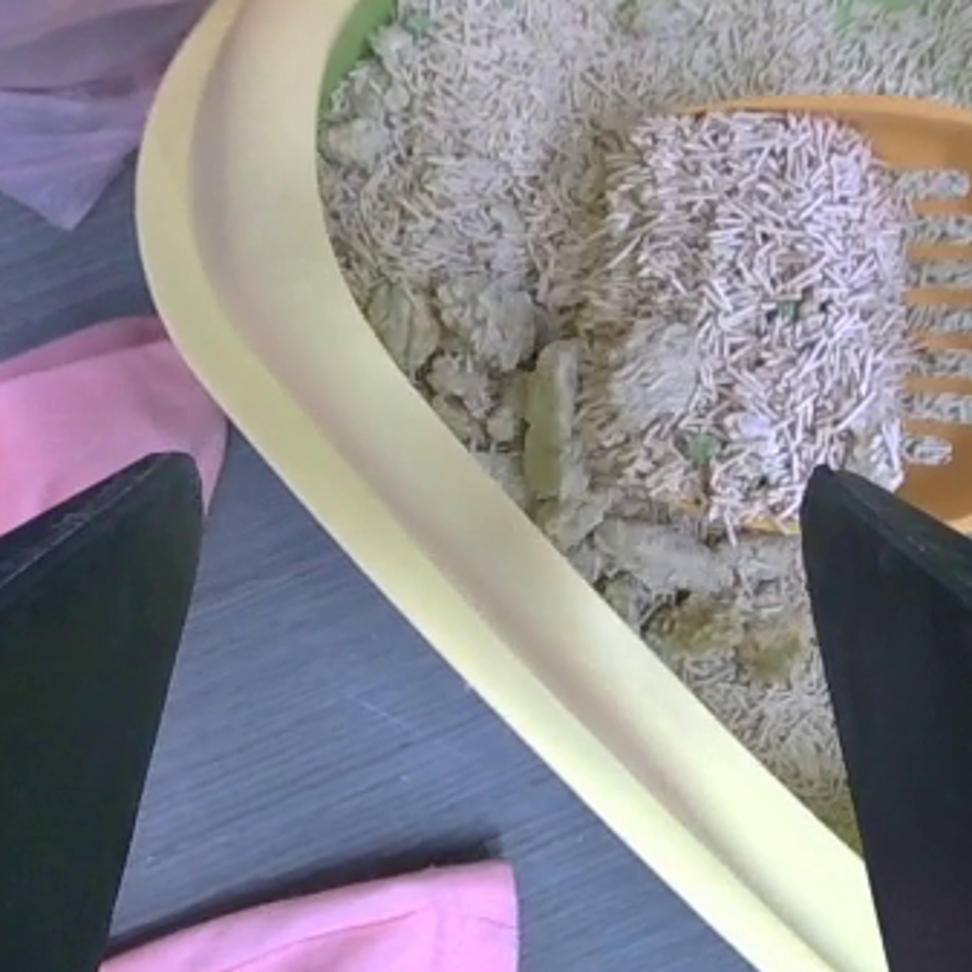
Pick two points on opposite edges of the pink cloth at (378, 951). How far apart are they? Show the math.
Actual span ≈ 10.9 cm
Opposite edges: (134, 951), (514, 951)
Span in the image = 514 - 134 = 380 px
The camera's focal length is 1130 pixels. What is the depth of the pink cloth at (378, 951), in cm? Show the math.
Depth = focal length × actual span / span in the image = 1130 × 10.9 / 380 = 32.4 cm
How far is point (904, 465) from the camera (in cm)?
27.0
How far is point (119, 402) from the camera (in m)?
0.31
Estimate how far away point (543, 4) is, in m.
0.33
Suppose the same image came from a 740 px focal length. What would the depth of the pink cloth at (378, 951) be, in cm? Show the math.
Depth = focal length × actual span / span in the image = 740 × 10.9 / 380 = 21.2 cm
